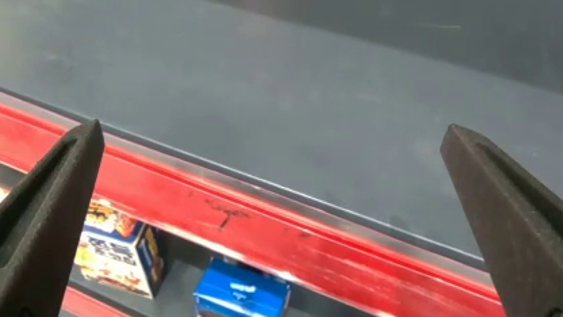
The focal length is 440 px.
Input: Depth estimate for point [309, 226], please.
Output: Approximately 25.2 centimetres
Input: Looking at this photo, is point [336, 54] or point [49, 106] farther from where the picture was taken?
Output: Point [336, 54]
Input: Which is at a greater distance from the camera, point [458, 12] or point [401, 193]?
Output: Point [458, 12]
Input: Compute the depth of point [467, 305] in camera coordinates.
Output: Approximately 24.1 centimetres
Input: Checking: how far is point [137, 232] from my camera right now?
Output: Approximately 48.4 centimetres
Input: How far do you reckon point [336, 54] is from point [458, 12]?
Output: Approximately 11.9 centimetres
